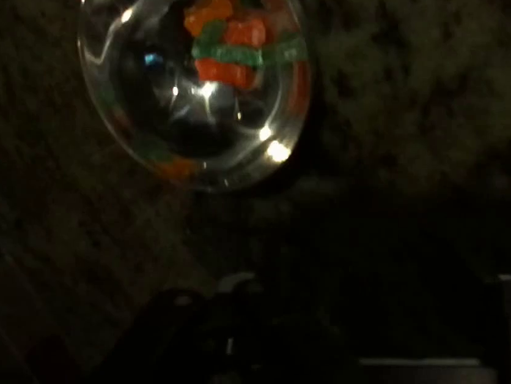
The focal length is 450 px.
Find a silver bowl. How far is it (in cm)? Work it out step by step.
Position in the image: (209, 132)
Edge pixels: (79, 19), (290, 154)
Apparent size = √((290 − 79)² + (154 − 19)²) = 250 px
Physical size ≈ 14.3 cm
Distance from the camera = focal length × physical size / apparent size = 450 × 14.3 / 250 = 25.7 cm
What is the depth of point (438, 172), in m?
0.245
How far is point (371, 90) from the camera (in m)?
0.236
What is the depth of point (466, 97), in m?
0.221
